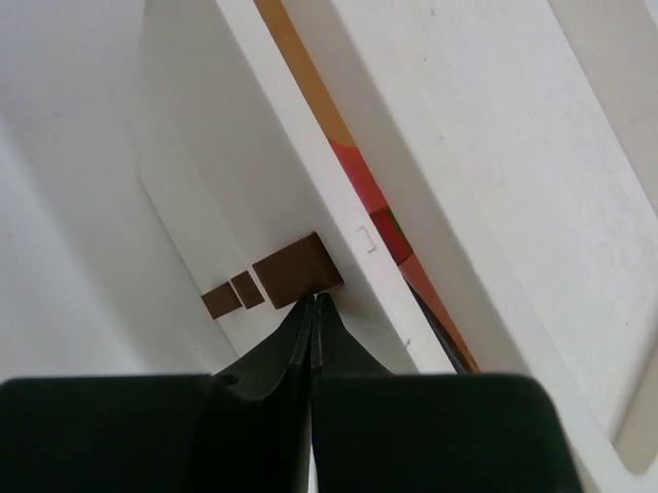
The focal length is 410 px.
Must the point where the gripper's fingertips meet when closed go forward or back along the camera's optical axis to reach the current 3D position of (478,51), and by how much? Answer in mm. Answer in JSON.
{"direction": "forward", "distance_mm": 25}

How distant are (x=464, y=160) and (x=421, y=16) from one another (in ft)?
0.20

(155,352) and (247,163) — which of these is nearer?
(247,163)

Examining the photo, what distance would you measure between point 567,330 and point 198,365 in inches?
10.07

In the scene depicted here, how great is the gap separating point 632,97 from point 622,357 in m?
0.14

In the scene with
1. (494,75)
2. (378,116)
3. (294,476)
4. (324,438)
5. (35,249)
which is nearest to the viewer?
(324,438)

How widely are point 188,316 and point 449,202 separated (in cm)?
25.4

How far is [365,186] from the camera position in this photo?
0.456 feet

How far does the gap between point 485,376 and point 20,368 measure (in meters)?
0.31

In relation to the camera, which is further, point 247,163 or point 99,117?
point 99,117

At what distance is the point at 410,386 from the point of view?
0.108 ft

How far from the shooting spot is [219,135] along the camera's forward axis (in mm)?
161

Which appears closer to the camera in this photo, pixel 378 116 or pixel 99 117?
pixel 378 116

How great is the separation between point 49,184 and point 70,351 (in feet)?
0.39

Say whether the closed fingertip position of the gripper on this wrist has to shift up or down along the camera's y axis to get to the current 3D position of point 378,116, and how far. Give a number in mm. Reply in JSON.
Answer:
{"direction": "up", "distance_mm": 60}

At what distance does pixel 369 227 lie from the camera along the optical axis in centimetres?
12.8

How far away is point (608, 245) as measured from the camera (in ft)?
0.64

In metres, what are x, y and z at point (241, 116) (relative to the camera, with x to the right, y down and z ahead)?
(-0.031, -0.047, 0.142)

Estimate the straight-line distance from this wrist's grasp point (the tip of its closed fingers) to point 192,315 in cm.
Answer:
20.3

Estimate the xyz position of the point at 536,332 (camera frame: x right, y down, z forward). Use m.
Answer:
(0.066, 0.027, 0.129)

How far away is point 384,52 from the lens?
0.12 m

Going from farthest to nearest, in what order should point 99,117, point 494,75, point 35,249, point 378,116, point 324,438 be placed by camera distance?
point 99,117 > point 35,249 > point 494,75 > point 378,116 > point 324,438

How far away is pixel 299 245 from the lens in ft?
0.46

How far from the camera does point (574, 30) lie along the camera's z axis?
0.22 meters

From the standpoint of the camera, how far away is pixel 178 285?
1.049 feet

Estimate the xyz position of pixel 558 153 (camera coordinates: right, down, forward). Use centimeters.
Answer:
(10.7, -4.5, 19.0)

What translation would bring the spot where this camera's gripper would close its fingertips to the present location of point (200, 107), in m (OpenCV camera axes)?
(-0.047, -0.077, 0.014)
